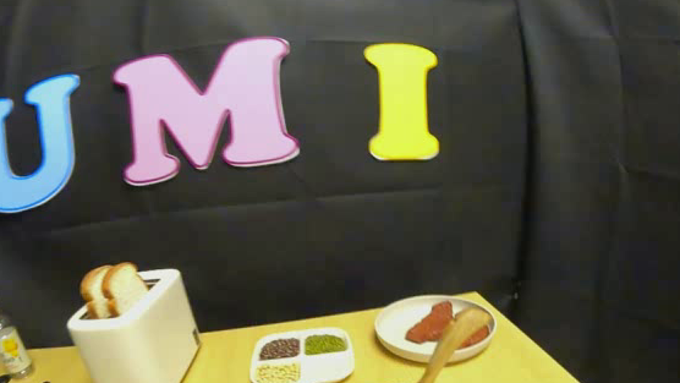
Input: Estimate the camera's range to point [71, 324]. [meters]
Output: Close to 0.408 m.
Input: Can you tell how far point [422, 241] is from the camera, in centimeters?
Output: Roughly 88.3 cm from the viewpoint.
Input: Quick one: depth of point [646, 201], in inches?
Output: Around 28.1 in.
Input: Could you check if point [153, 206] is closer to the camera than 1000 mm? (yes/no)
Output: Yes
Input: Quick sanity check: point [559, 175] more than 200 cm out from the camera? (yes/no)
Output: No
